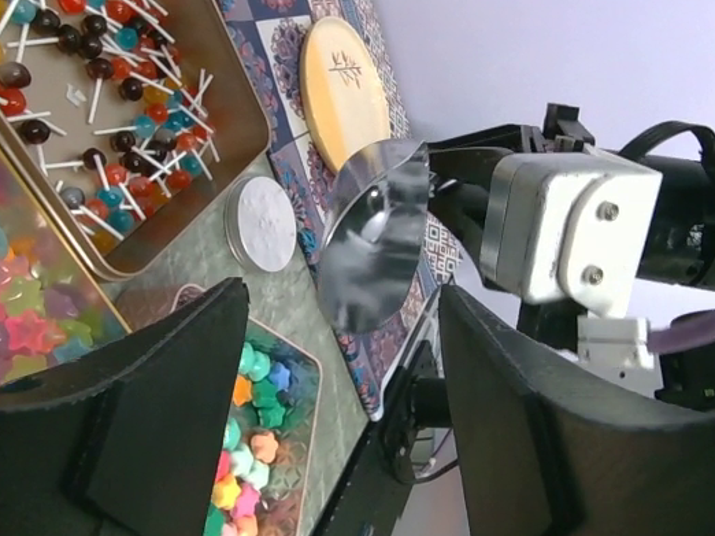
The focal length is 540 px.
**How far is the shiny metal scoop at (375, 222) from me, looking through this camera? Give it in centimetres.**
20.6

**Please report the left/right offset of the shiny metal scoop at (375, 222) from the gripper. Give it in centimetres.**
1.0 to the right

